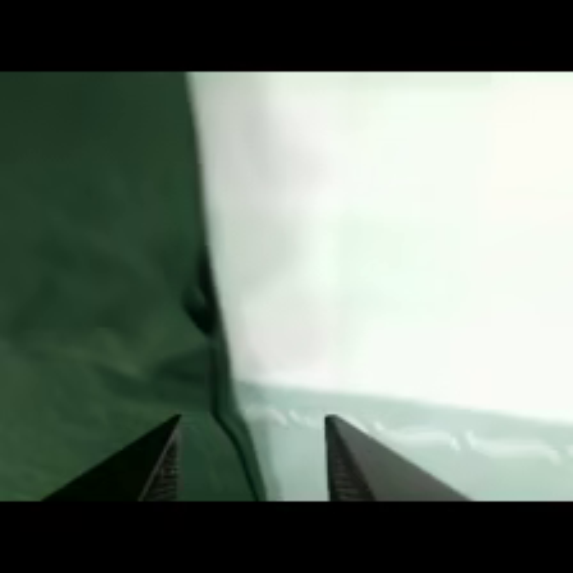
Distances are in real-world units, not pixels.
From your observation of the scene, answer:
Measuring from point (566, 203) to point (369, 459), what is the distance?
0.336 ft

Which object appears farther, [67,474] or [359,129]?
[67,474]

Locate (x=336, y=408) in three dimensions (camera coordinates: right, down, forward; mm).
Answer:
(40, 41, 266)

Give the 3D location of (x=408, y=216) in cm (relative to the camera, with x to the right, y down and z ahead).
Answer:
(5.5, -3.5, 20.1)

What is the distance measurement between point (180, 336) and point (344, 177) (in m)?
0.108

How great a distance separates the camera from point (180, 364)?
279mm

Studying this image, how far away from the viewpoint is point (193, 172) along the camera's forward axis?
0.213m

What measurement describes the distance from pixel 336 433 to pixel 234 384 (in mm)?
103

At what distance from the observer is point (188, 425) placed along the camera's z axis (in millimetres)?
306

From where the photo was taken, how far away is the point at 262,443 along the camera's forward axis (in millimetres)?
298

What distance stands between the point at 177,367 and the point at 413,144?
0.150 metres

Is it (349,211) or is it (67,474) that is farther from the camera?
(67,474)

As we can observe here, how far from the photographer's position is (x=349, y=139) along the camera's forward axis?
0.623 ft

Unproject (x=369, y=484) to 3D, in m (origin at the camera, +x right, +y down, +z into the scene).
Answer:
(0.031, 0.042, 0.149)

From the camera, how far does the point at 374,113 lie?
0.597 feet

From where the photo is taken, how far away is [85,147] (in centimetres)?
21.8

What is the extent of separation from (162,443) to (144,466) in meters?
0.016

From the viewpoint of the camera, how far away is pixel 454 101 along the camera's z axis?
0.568ft

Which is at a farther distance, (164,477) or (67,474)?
(67,474)

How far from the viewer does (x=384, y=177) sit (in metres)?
0.195

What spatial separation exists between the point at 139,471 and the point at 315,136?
119 millimetres
